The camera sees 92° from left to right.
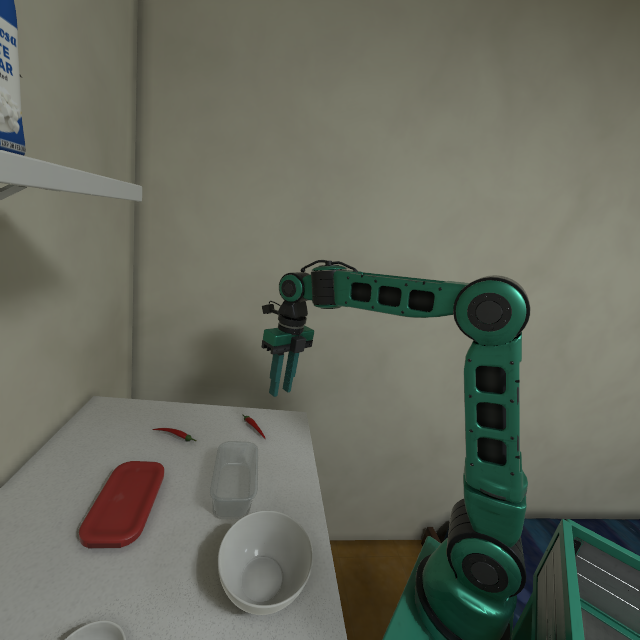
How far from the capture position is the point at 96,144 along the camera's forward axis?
28.70 inches

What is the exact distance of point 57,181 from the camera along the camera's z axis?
26.8 centimetres

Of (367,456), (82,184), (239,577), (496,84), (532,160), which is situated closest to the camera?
(82,184)

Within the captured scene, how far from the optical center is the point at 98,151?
29.17 inches

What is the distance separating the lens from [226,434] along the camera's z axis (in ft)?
2.717

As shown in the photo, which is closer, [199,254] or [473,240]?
[199,254]

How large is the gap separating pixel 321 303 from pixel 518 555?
1.863 feet

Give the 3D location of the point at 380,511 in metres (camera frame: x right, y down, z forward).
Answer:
(0.305, 0.966, 1.548)

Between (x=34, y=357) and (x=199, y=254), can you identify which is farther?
(x=199, y=254)

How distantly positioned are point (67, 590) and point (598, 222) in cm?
185.5

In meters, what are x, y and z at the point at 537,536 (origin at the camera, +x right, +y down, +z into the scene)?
(1.100, 1.094, 1.551)

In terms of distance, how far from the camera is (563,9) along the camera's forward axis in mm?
980

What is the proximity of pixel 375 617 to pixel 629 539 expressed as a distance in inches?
58.27

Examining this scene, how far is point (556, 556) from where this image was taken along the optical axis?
0.613 m

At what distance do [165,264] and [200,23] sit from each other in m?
0.693

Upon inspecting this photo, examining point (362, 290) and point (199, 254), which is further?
point (199, 254)

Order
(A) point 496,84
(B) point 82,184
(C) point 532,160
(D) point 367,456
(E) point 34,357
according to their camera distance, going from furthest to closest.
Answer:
1. (D) point 367,456
2. (C) point 532,160
3. (A) point 496,84
4. (E) point 34,357
5. (B) point 82,184

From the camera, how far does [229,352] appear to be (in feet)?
3.836

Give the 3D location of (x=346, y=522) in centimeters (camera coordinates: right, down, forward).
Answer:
(13.3, 101.4, 153.6)

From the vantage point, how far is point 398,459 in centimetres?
145.9

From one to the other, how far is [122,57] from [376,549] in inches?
84.51

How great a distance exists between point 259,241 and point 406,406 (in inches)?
36.99

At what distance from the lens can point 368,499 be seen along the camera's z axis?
59.45 inches
